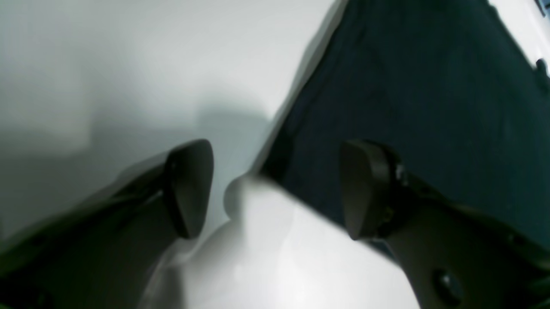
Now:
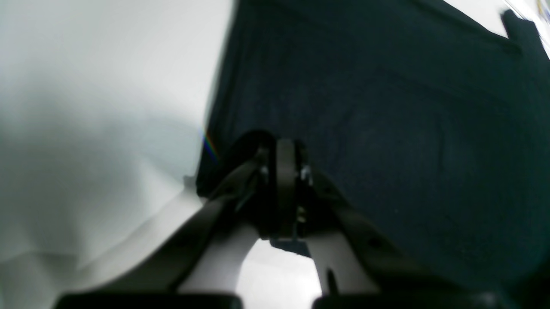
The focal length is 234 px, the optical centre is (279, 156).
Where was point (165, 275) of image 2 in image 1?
on the gripper
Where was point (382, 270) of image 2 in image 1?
on the gripper
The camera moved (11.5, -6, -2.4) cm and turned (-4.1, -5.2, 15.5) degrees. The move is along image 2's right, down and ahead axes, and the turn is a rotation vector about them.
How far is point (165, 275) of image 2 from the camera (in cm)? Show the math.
Match in image 1: it moves with the camera, so can't triangulate
Depth ≈ 5.1 cm
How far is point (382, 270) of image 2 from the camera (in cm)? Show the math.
Match in image 1: it moves with the camera, so can't triangulate
Depth ≈ 5.3 cm
